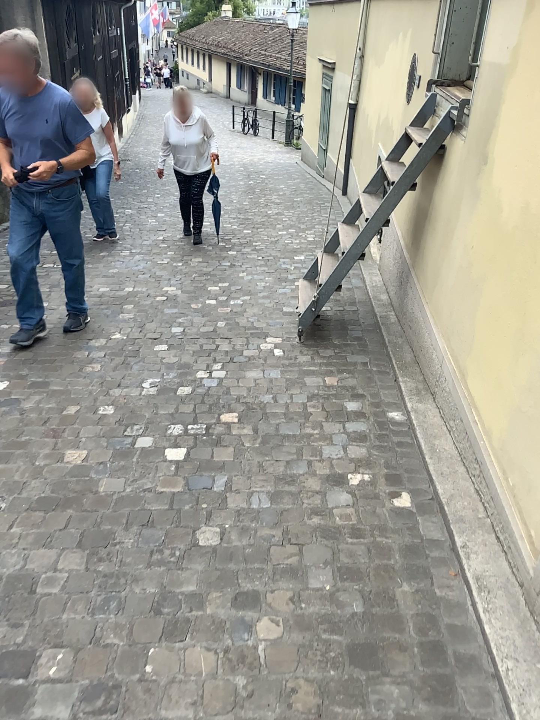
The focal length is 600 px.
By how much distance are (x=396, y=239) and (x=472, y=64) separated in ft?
4.95

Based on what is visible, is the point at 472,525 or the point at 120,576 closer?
the point at 120,576

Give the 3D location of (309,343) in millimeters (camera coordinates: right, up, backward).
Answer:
(250, 56, -3717)

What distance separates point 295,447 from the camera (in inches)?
103

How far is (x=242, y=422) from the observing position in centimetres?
283

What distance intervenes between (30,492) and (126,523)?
44 cm

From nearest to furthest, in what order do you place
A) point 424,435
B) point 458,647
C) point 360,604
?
point 458,647, point 360,604, point 424,435

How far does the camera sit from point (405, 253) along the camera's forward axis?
13.1ft

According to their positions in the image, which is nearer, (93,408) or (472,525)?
(472,525)

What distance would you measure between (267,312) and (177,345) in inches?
33.7

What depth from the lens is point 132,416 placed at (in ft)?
9.39

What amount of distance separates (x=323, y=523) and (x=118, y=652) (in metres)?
0.82

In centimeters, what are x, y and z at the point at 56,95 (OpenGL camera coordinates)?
(-114, 138, -323)

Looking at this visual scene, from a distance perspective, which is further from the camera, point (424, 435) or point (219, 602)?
point (424, 435)

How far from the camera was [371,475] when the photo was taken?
243cm

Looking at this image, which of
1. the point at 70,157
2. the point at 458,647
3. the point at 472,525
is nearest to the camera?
the point at 458,647

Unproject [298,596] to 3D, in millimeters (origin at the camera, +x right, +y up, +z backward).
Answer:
(88, -738, -1818)

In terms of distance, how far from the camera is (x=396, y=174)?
3348 mm

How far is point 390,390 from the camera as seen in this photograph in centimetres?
313

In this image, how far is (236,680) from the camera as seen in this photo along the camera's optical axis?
1.55 meters

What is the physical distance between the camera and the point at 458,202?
2795 millimetres

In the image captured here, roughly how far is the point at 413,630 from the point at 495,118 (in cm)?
188

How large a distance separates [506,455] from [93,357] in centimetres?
237
